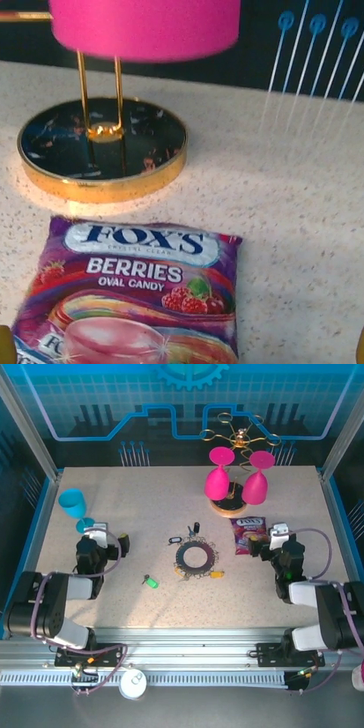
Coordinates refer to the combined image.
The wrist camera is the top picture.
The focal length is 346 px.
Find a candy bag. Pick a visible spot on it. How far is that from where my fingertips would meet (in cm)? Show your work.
Where the fingertips would meet: pixel (185, 343), depth ≈ 9.3 cm
Candy bag: pixel (131, 326), depth ≈ 17.0 cm
Ahead = object depth − fingertip depth = 17.0 − 9.3 = 7.7 cm
Right of the fingertips ≈ -2.6 cm
Down from the fingertips ≈ 2.0 cm
Distance = √(ahead² + right² + down²) = √(7.7² + (-2.6)² + 2.0²) = 8.4 cm
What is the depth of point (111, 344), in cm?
16.5
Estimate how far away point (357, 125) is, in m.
0.41
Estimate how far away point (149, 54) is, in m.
0.13
